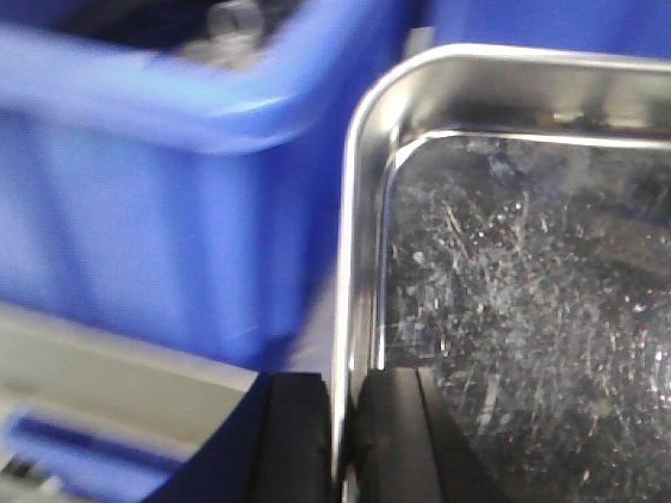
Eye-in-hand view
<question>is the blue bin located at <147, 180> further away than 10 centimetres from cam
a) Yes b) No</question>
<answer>a</answer>
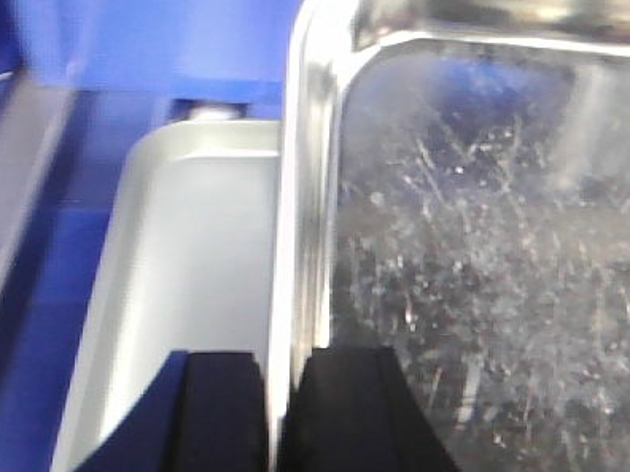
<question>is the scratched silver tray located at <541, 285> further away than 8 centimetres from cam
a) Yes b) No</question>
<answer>a</answer>
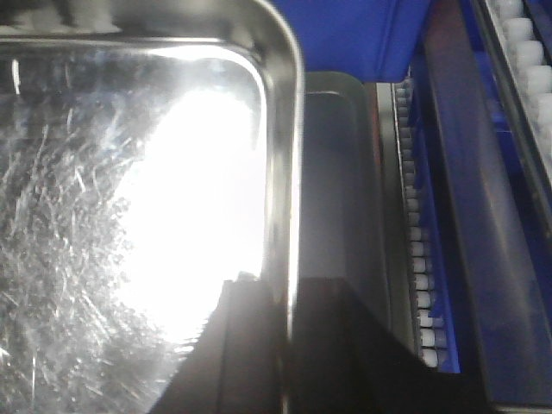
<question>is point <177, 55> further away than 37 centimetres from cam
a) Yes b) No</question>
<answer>b</answer>
